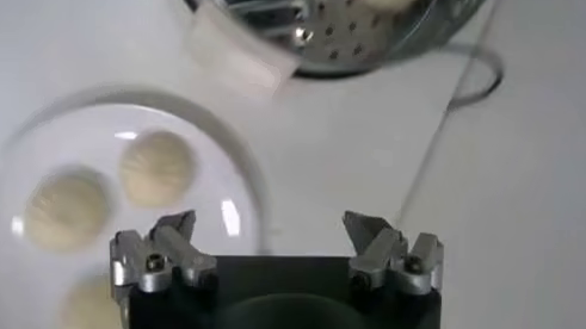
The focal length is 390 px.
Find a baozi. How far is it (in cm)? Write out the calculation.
Position in the image: (156, 168)
Edge pixels: (119, 169), (195, 169)
Size in pixels = 195 - 119 = 76 px
Actual size ≈ 7.8 cm
Depth = focal length * actual size / size in pixels = 390 * 7.8 / 76 = 40.0 cm
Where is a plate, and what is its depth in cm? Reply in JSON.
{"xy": [106, 125], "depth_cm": 41.0}
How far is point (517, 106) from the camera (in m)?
0.479
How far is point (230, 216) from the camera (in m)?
0.425
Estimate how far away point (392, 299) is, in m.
0.141
